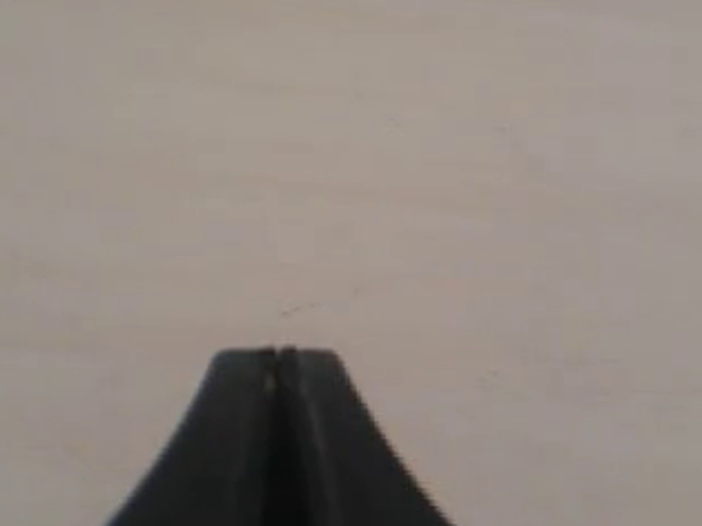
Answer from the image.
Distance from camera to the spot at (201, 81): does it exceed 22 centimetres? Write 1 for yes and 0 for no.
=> 1
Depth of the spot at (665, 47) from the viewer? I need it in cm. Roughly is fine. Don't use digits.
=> Fifty-four centimetres.
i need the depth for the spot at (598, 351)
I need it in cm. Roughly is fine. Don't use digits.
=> Thirty-eight centimetres.
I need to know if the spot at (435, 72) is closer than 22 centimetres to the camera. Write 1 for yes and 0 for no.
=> 0
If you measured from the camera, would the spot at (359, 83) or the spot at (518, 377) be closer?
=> The spot at (518, 377).
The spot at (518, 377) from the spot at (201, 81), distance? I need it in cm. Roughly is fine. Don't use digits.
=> Twenty-one centimetres.
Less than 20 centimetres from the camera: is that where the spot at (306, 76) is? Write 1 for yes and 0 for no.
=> 0
